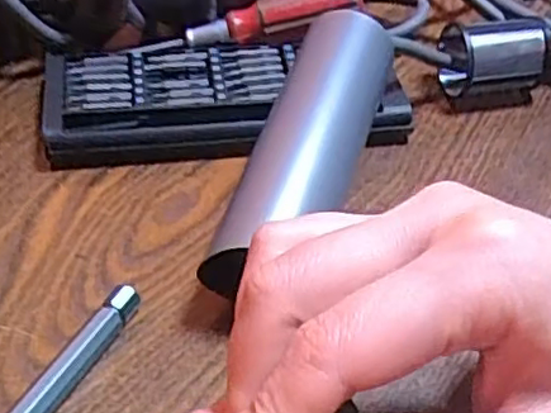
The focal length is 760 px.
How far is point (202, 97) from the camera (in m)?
0.328
